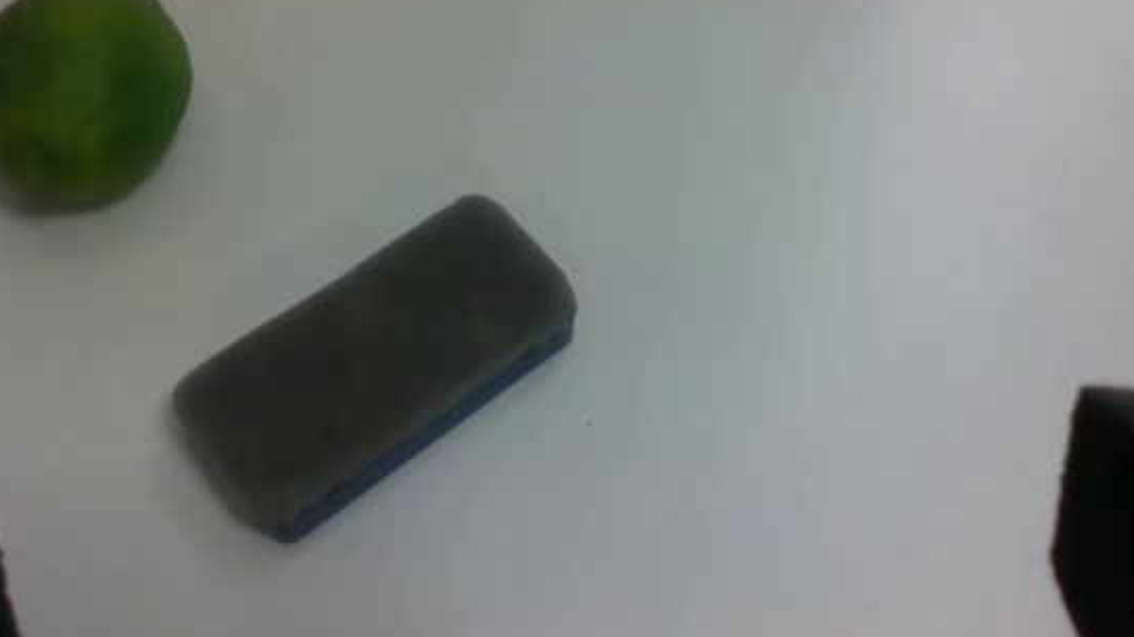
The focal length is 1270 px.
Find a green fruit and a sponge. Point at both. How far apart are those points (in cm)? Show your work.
Green fruit: at (74, 88), depth: about 31.3 cm
Sponge: at (376, 362), depth: about 31.0 cm
Gap across the image: about 10.0 cm
Depth gap = 31.3 - 31.0 = 0.3 cm
Straight-line distance = sqrt(gap across the image^2 + depth gap^2) = sqrt(10.0^2 + 0.3^2) = 10.0 cm
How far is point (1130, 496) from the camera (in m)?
0.104
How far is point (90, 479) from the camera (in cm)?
31.2
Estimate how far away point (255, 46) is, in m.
0.369
